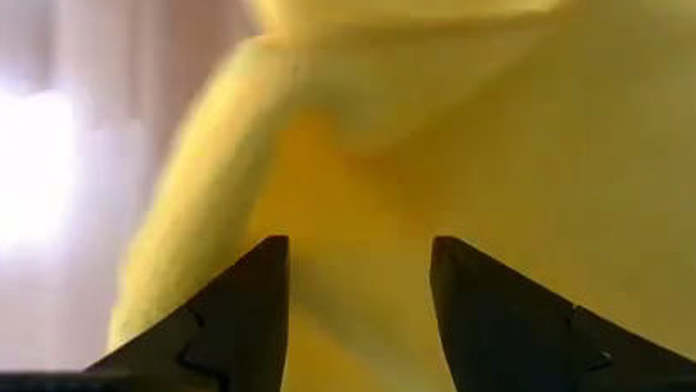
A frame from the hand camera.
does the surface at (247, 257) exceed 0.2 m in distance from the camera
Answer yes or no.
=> No
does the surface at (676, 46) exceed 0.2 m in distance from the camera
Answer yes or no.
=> No
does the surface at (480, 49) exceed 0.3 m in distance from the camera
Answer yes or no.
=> No
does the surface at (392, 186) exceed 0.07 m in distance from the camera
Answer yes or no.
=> Yes
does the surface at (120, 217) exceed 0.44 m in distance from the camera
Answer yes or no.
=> No
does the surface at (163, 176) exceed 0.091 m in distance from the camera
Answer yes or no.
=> Yes
